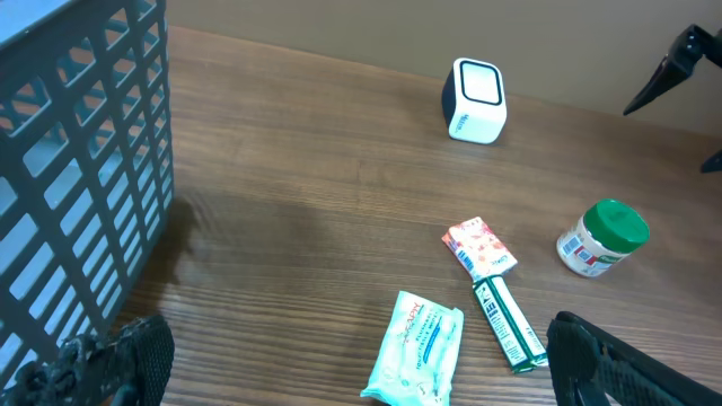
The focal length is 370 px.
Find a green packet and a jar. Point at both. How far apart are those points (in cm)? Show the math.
Green packet: pixel (522, 349), depth ~ 35.5 cm
Jar: pixel (610, 231), depth ~ 41.4 cm
Gap in the image plane ~ 16.8 cm
Depth gap = 41.4 - 35.5 = 5.9 cm
Straight-line distance = sqrt(gap in the image plane**2 + depth gap**2) = sqrt(16.8**2 + 5.9**2) = 17.8 cm
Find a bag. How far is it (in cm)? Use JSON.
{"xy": [410, 381], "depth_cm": 30.7}
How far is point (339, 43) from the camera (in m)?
0.684
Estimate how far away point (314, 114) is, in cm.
57.1
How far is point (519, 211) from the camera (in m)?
0.529
